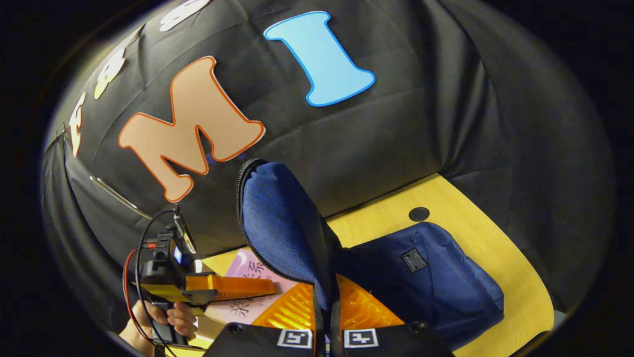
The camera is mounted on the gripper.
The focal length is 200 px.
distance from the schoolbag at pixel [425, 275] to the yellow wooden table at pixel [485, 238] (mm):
181
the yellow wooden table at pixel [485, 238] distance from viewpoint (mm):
261
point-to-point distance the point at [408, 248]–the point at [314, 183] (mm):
289
